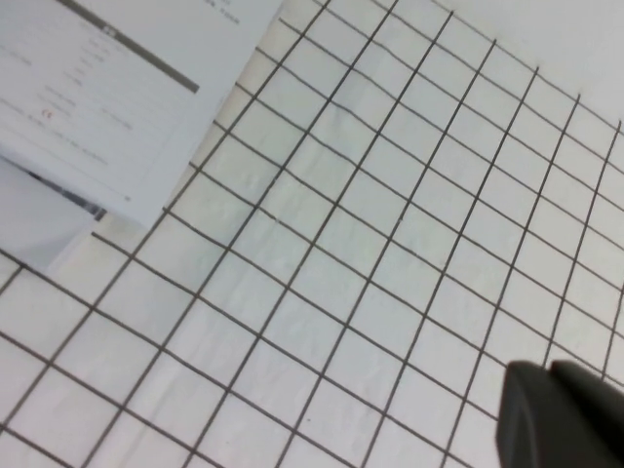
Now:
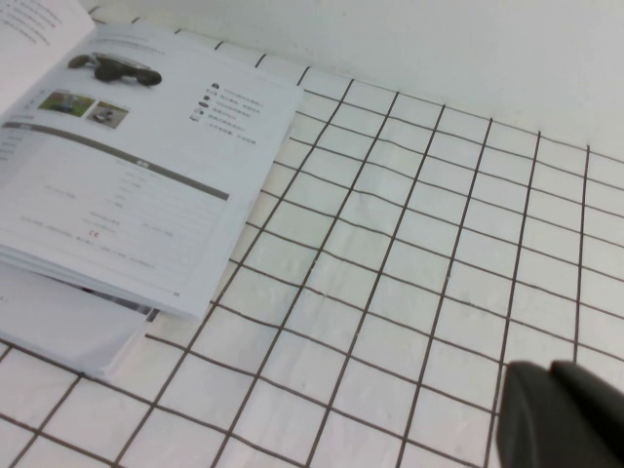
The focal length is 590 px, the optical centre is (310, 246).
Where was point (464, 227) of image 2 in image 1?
[430, 167]
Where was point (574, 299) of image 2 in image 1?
[509, 263]
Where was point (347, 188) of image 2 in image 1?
[325, 98]
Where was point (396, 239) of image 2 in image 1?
[360, 169]
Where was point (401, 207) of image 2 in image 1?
[374, 132]
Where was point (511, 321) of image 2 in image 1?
[445, 276]
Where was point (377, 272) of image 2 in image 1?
[334, 203]
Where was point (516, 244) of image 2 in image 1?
[473, 195]
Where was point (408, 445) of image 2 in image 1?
[323, 380]
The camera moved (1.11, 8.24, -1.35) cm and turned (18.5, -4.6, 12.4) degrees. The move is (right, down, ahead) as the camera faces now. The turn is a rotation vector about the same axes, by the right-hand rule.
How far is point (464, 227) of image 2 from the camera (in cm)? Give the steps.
In image 1: (430, 167)
Lens distortion: small
Corrected for the turn = (430, 167) rotated by (-18.5, 4.6, -12.4) degrees = (481, 328)
Parallax in y = 328 - 227 = 101 px
Pixels from centre = 328 - 246 = 82 px
Depth = (focal length * move down - pixels from centre * move ahead) / parallax = (590 * 8.24 - 82 * (-1.35)) / 101 = (4861.6 - (-110.7)) / 101 = 4972.3 / 101 = 49.2 cm
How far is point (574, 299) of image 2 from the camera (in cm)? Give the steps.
In image 1: (509, 263)
Lens distortion: small
Corrected for the turn = (509, 263) rotated by (-18.5, 4.6, -12.4) degrees = (596, 411)
Parallax in y = 411 - 299 = 112 px
Pixels from centre = 411 - 246 = 165 px
Depth = (focal length * move down - pixels from centre * move ahead) / parallax = (590 * 8.24 - 165 * (-1.35)) / 112 = (4861.6 - (-222.75)) / 112 = 5084.35 / 112 = 45.4 cm
